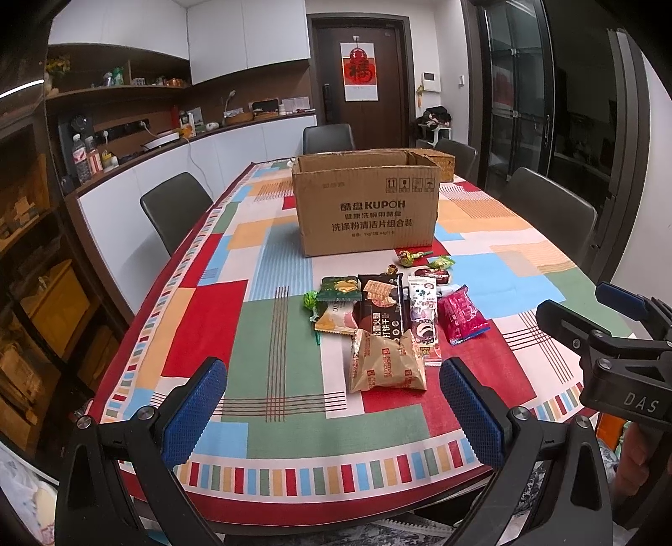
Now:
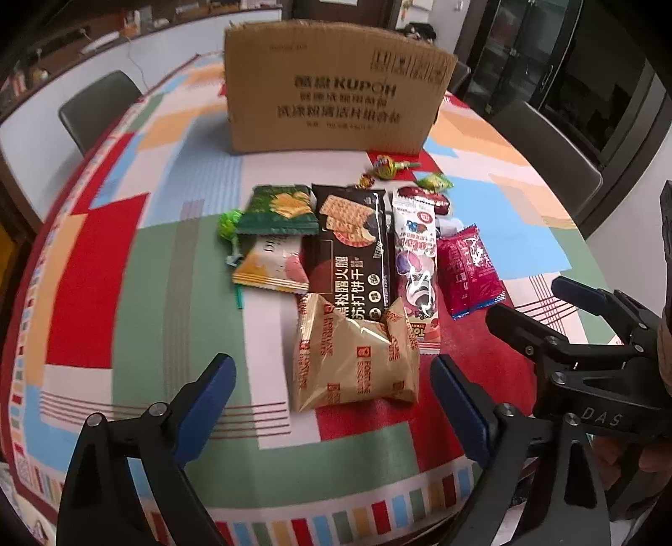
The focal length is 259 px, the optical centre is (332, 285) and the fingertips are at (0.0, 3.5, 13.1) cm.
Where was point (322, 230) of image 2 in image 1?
[365, 299]
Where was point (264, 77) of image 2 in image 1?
[321, 205]
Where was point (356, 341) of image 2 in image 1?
[382, 347]
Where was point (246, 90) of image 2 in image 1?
[310, 215]
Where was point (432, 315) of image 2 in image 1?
[433, 341]
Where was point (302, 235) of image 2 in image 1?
[353, 302]
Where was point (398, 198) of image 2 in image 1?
[412, 277]
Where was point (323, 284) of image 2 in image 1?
[366, 328]
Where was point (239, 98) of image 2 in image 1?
[306, 220]
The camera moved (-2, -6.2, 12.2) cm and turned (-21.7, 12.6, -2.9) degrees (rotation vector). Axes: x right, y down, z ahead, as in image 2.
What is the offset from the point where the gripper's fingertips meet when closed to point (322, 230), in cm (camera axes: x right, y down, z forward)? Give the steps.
Same point in image 1: (365, 299)
Lens distortion: small
Without the rotation = (365, 299) rotated by (21.7, -12.6, 2.9) degrees = (309, 198)
Disparity in y = 198 - 230 = -32 px
Pixels from centre = 198 - 285 = -87 px
Depth = (focal length * move down - pixels from centre * move ahead) / disparity = (259 * (-6.2) - (-87) * 12.2) / (-32) = (-1605.8 - (-1061.4)) / (-32) = -544.4 / (-32) = 17.0 cm
Right of the camera = (x - centre x) * depth / focal length = (322 - 332) * 17.0 / 259 = -0.7 cm
Down from the camera = (y - centre y) * depth / focal length = (230 - 285) * 17.0 / 259 = -3.6 cm
From the fingertips = (right, down, depth) - fingertips = (-0.7, -3.6, 17.0) - (0.0, 3.5, 13.1) = (-0.7, -7.1, 3.9) cm
Is that point where the fingertips would close? no
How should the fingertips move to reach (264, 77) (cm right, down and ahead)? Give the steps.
Same point in image 1: (321, 205)
Lens distortion: too large to triangulate
Depth by eye: about 17.5 cm
Right of the camera: about -6.3 cm
Down from the camera: about -19.3 cm
From the fingertips = (right, down, depth) - fingertips = (-6.3, -19.3, 17.5) - (0.0, 3.5, 13.1) = (-6.3, -22.8, 4.4) cm
Is that point where the fingertips would close? no
